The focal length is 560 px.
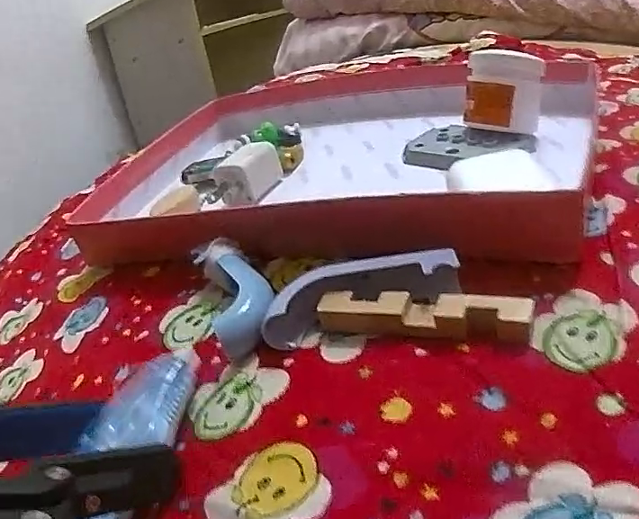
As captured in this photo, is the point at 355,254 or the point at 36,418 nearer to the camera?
the point at 36,418

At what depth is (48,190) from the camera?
144.4cm

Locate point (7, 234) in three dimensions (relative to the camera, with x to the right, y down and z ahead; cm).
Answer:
(-84.7, -12.3, 133.7)

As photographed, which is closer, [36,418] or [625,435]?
[625,435]

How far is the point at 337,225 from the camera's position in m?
0.225

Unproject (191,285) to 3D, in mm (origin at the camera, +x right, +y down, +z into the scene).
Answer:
(-62, 10, 266)

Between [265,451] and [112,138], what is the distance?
1.648 metres

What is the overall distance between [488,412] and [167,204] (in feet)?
0.754

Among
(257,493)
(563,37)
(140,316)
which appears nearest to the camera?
(257,493)

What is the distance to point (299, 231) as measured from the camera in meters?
0.236

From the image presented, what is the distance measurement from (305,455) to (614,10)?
75.8cm

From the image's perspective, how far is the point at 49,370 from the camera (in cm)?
26.2

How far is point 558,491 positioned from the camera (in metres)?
0.125

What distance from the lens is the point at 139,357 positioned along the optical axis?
0.774 ft

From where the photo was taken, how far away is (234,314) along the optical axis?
0.662 feet

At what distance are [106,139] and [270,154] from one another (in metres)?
1.476

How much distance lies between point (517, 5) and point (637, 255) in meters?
0.674

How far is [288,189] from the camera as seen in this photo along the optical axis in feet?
1.018

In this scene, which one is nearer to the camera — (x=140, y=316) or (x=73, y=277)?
(x=140, y=316)

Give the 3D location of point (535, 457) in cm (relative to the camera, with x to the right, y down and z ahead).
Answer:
(5.9, 5.3, 13.6)

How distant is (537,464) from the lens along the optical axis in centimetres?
13.4

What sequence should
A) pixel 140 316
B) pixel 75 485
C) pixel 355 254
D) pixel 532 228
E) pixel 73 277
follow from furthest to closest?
pixel 73 277 > pixel 140 316 > pixel 355 254 > pixel 532 228 > pixel 75 485

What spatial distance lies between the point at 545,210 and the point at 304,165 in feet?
0.584
